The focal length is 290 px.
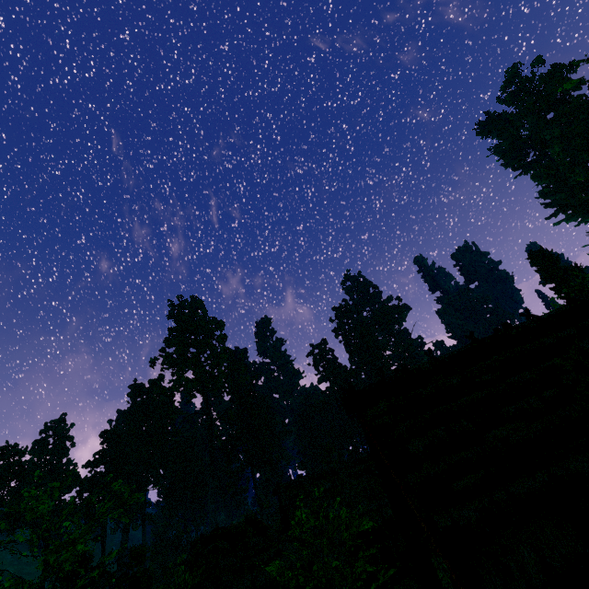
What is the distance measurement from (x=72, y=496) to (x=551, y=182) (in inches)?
3784

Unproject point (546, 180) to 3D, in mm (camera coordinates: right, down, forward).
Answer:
(55608, -25110, 65062)

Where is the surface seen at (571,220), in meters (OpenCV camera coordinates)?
(59.13, -15.84, 62.97)

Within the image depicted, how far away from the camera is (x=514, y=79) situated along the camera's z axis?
66500mm

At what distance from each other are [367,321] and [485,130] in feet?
200

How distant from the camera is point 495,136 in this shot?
254ft

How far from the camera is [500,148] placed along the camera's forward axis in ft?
246

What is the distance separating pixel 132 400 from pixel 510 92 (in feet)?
365

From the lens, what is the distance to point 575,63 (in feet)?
44.3

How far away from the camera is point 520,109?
6694 cm

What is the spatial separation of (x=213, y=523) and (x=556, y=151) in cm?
8887

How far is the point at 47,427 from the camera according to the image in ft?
178

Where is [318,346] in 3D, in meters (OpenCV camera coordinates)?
(6.11, 13.03, 73.81)

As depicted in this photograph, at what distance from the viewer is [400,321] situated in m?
74.1

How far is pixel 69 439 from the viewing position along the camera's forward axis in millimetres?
54969

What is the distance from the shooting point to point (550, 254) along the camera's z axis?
39.6m
